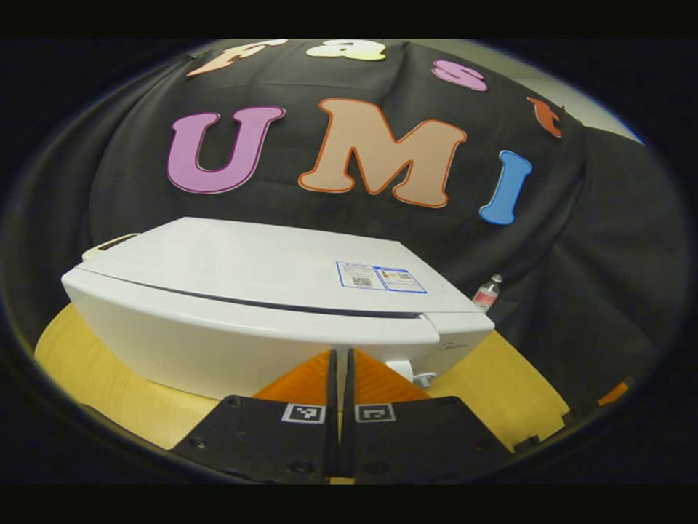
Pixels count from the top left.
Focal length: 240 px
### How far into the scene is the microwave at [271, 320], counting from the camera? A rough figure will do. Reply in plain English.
The camera is 13 cm from the microwave at [271, 320].

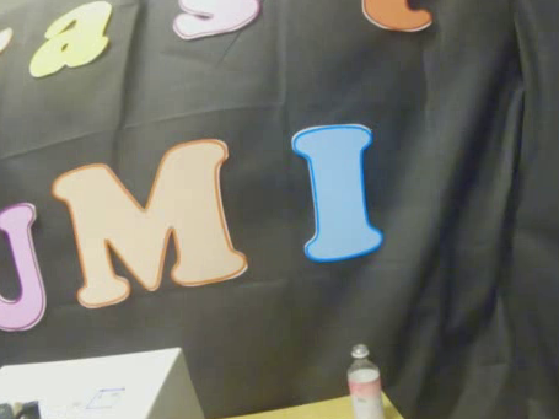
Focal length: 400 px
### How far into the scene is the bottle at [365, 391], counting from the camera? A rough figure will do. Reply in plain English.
The camera is 62 cm from the bottle at [365, 391].

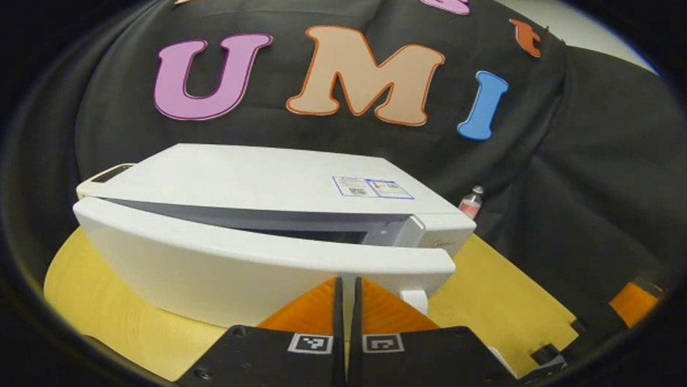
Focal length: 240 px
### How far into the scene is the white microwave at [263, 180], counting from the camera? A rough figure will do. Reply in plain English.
The camera is 22 cm from the white microwave at [263, 180].

